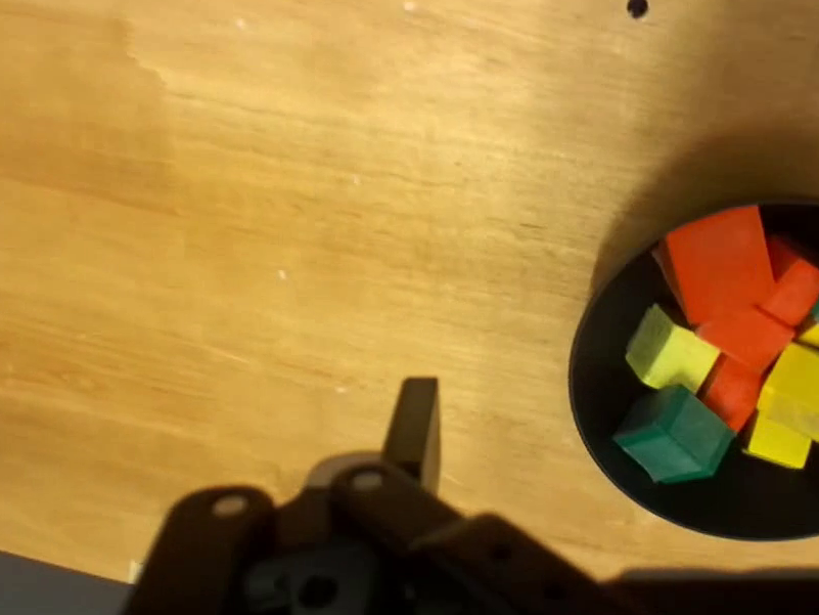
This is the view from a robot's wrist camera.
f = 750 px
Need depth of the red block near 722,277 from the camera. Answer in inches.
12.8 in
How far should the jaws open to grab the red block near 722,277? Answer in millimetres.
41 mm
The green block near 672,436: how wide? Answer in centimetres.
5.1 cm
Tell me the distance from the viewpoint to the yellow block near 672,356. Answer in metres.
0.359 m
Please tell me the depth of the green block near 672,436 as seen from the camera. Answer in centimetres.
34.3 cm
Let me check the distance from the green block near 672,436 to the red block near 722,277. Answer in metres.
0.075 m
